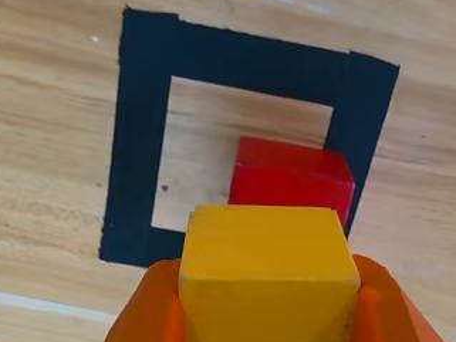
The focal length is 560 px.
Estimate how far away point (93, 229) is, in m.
0.24
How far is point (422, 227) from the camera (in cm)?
22.9
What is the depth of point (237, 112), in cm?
21.4
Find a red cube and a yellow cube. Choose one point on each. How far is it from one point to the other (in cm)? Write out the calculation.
Red cube: pixel (276, 173), depth ≈ 18.2 cm
Yellow cube: pixel (270, 280), depth ≈ 12.3 cm
Difference across the image ≈ 3.2 cm
Depth difference = 18.2 - 12.3 = 5.9 cm
Straight-line distance = √(difference across the image² + depth difference²) = √(3.2² + 5.9²) = 6.7 cm
